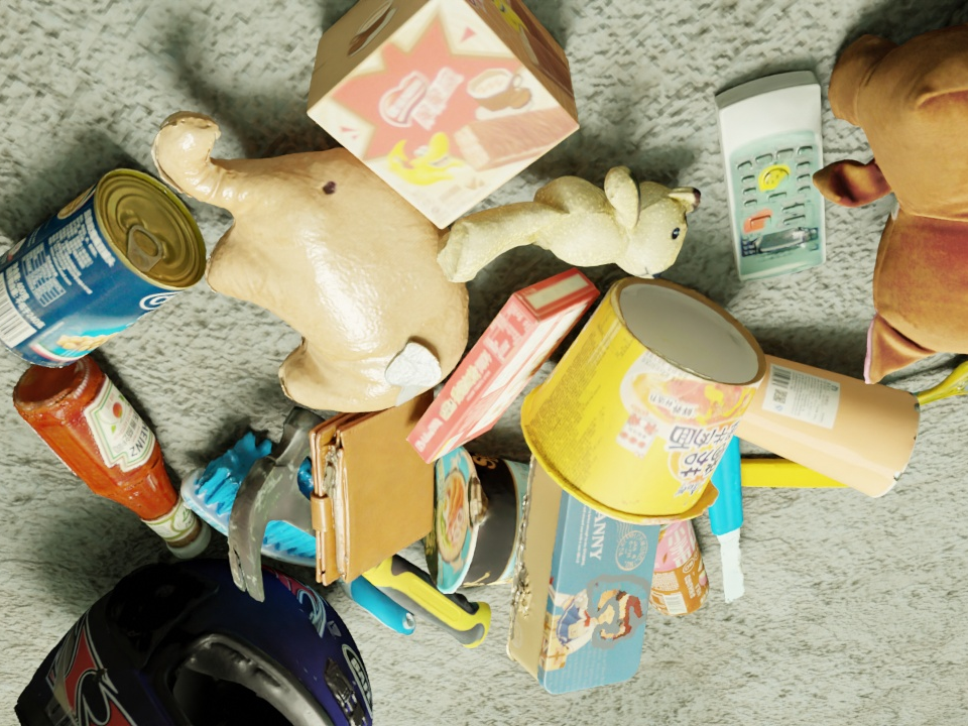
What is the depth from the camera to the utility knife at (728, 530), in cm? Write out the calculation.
Opposite edges: (730, 441), (732, 601)
Real size across the view ≈ 13.0 cm
Apparent size = sqrt((732 - 730)^2 + (601 - 441)^2) = 160 px
Focal length ≈ 930 px
Depth = focal length * real size / apparent size = 930 * 13.0 / 160 = 75.6 cm
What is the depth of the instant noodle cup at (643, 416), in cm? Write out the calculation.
Opposite edges: (722, 308), (577, 499)
Real size across the view ≈ 15.4 cm
Apparent size = sqrt((722 - 577)^2 + (499 - 308)^2) = 240 px
Depth = focal length * real size / apparent size = 930 * 15.4 / 240 = 59.7 cm
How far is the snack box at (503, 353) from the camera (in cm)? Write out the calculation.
Opposite edges: (577, 269), (423, 461)
Real size across the view ≈ 16.3 cm
Apparent size = sqrt((577 - 423)^2 + (461 - 269)^2) = 246 px
Depth = focal length * real size / apparent size = 930 * 16.3 / 246 = 61.6 cm
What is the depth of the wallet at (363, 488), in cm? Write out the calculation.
Opposite edges: (347, 413), (351, 580)
Real size across the view ≈ 11.9 cm
Apparent size = sqrt((351 - 347)^2 + (580 - 413)^2) = 167 px
Depth = focal length * real size / apparent size = 930 * 11.9 / 167 = 66.3 cm
